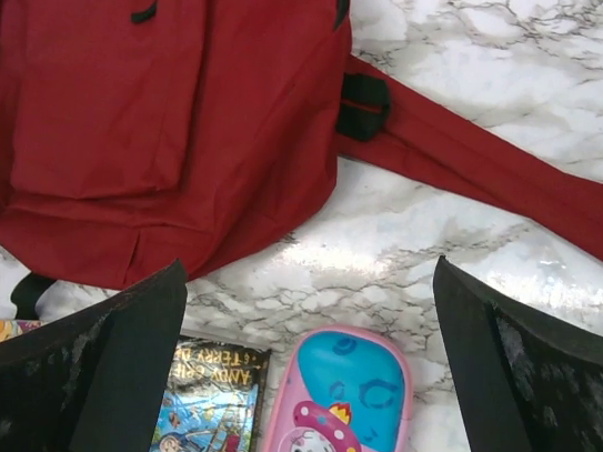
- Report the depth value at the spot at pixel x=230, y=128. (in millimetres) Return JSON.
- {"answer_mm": 418}
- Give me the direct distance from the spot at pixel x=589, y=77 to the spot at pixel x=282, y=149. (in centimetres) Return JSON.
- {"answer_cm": 25.4}
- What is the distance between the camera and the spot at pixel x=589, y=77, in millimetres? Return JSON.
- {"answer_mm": 333}
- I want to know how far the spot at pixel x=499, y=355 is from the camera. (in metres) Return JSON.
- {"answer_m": 0.091}
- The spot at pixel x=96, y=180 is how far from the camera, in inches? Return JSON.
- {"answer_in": 17.4}
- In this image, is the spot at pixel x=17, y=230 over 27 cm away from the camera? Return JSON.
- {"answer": true}
